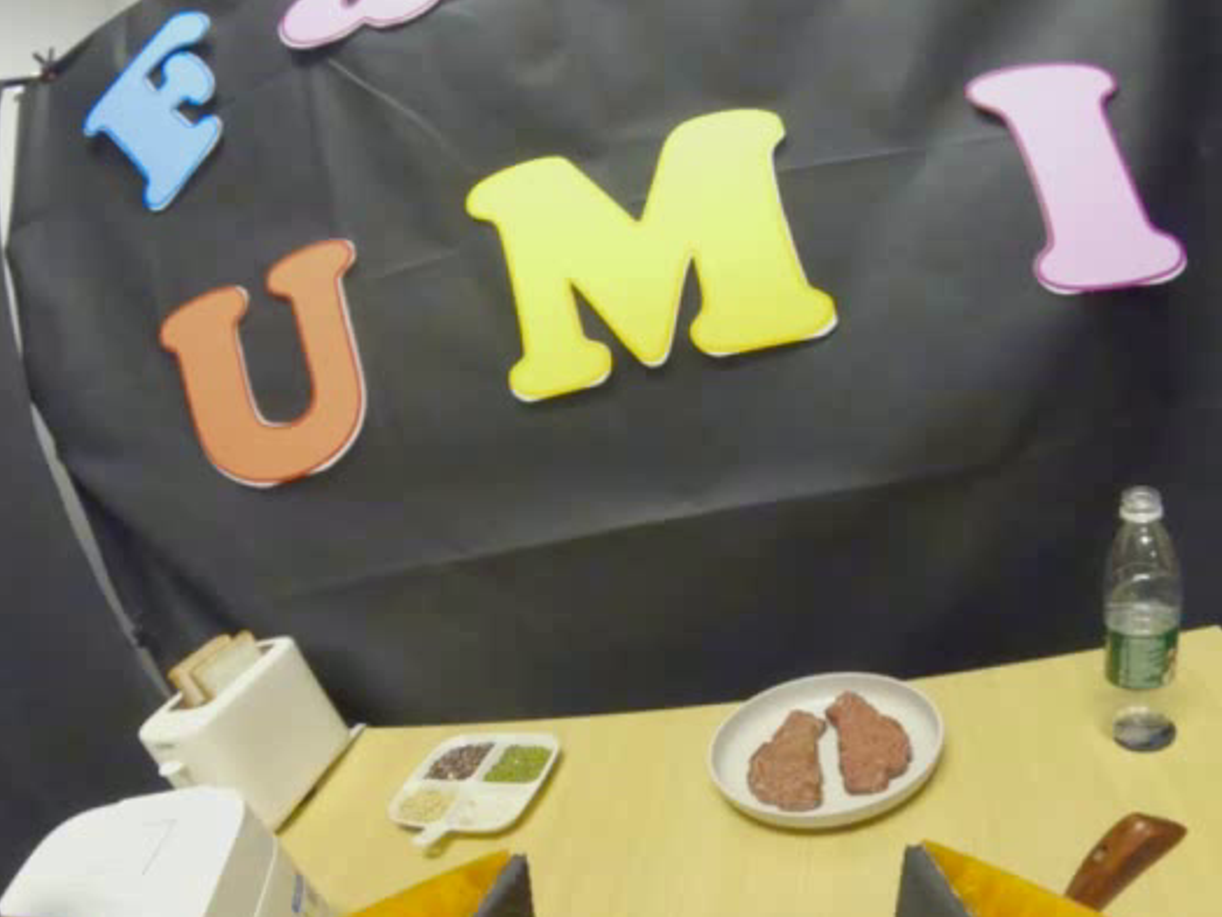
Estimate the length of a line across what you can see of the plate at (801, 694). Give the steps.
True size ≈ 20.0 cm
Edge pixels: (709, 761), (943, 740)
Size in the image = √((943 - 709)² + (761 - 740)²) = 235 px
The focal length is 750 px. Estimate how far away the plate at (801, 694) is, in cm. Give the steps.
Distance = focal length · true size / size in the image = 750 · 20.0 / 235 = 63.8 cm
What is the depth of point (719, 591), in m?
0.812
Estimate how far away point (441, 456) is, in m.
0.801
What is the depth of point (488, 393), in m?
0.779
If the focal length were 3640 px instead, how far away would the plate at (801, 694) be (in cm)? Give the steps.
Distance = focal length · true size / size in the image = 3640 · 20.0 / 235 = 309.8 cm
